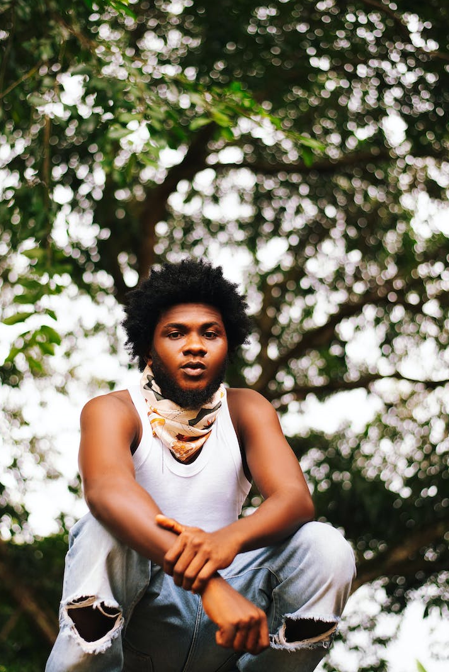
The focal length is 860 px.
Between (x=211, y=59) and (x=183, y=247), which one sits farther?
(x=183, y=247)

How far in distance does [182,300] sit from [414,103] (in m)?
3.77

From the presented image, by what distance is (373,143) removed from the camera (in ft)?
22.0

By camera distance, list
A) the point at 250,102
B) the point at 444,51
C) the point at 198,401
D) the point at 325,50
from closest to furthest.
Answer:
the point at 198,401 → the point at 250,102 → the point at 444,51 → the point at 325,50

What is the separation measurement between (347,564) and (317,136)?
5682 mm

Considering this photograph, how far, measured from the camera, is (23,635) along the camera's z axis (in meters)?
7.27

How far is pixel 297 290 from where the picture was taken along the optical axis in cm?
814

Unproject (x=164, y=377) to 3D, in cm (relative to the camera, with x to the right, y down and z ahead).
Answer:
(-19, 13, 272)

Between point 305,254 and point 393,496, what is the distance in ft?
8.11

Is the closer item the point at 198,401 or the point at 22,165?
the point at 198,401

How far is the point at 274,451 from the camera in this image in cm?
258

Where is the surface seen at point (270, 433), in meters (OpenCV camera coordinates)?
(0.14, 0.30, 2.63)

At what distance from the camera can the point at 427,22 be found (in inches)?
188

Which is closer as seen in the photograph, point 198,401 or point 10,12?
point 198,401

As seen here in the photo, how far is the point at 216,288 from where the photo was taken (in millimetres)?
2899

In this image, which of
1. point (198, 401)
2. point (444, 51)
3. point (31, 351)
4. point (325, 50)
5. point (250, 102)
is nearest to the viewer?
point (198, 401)

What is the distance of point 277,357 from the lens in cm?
806

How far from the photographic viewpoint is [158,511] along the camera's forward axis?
7.36ft

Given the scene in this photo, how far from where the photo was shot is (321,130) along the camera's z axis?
25.0 ft

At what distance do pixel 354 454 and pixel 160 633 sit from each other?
16.9 ft

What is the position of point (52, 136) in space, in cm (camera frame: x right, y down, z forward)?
(-132, -153, 660)

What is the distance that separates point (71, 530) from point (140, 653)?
1.37 ft

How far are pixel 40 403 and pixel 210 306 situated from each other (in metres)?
5.38
